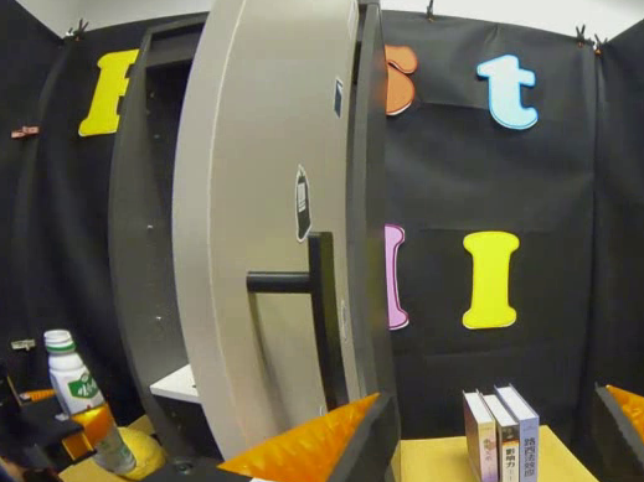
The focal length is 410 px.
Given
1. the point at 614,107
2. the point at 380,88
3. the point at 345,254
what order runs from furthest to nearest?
the point at 614,107 → the point at 380,88 → the point at 345,254

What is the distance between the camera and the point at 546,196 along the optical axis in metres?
1.00

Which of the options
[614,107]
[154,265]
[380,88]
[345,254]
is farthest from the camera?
[614,107]

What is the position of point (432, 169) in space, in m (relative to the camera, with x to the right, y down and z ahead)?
(0.295, -0.223, 1.036)

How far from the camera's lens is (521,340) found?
1.02 metres

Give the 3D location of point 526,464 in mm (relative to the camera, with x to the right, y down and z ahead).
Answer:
(290, 437, 507)

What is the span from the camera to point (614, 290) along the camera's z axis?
0.89 meters

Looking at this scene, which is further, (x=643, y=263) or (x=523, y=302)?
(x=523, y=302)

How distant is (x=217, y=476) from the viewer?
0.283ft

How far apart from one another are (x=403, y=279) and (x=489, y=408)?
504 millimetres

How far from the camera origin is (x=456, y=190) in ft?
3.38

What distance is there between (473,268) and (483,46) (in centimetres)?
78.0

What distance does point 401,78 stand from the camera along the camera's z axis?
3.402 feet

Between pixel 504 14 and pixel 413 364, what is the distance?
1320 mm

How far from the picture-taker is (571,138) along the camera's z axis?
0.99m

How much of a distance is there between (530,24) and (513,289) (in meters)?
1.03

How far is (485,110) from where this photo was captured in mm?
1019

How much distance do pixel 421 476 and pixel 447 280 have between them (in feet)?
1.94

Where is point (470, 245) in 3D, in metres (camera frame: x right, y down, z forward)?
(0.404, 0.017, 1.029)

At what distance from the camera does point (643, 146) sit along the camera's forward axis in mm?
761

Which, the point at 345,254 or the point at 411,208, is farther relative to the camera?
the point at 411,208

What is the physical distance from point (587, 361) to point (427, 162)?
2.817ft
